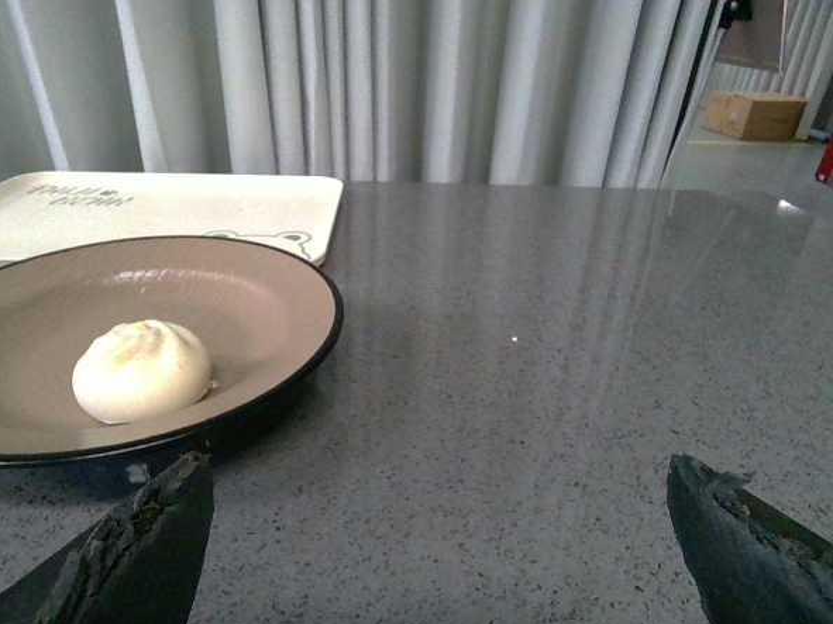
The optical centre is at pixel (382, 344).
[request] Relative to the camera, where is the cream-white bun? Axes are x right, y down, z forward; units are cm.
[reply] (-9.9, 1.0, 23.4)
